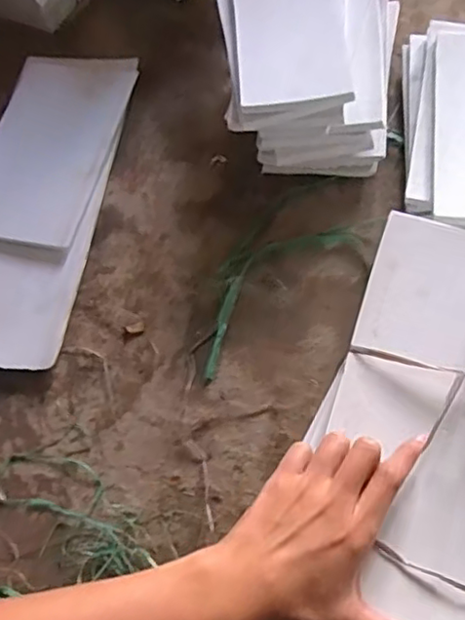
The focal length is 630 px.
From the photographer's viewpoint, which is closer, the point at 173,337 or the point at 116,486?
the point at 116,486

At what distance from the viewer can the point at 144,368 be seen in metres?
0.71

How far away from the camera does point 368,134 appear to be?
0.74 m

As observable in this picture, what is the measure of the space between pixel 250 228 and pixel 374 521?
19.03 inches

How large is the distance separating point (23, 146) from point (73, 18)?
28.6 cm

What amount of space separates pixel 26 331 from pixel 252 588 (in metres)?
0.49

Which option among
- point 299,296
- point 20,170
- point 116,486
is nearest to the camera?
point 116,486

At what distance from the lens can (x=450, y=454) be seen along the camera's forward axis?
15.84 inches

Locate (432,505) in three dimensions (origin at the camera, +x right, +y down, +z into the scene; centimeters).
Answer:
(12.9, 12.5, 39.2)

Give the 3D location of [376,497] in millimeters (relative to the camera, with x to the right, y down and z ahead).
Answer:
(84, 109, 358)

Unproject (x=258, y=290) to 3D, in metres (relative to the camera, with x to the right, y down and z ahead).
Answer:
(0.032, -0.022, 0.732)

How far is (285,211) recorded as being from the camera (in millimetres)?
788

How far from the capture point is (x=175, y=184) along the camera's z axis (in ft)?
2.70

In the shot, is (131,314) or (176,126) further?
(176,126)

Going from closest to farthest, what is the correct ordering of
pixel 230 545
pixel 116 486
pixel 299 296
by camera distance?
pixel 230 545 < pixel 116 486 < pixel 299 296

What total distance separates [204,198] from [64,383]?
0.29 m

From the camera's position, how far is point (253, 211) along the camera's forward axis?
0.79 metres

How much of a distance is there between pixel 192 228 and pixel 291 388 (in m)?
0.24

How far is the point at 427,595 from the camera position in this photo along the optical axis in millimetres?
363

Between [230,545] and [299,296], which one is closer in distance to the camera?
[230,545]

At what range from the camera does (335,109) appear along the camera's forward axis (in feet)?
2.31

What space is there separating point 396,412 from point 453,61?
54.1cm

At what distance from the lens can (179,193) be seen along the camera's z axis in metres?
0.81
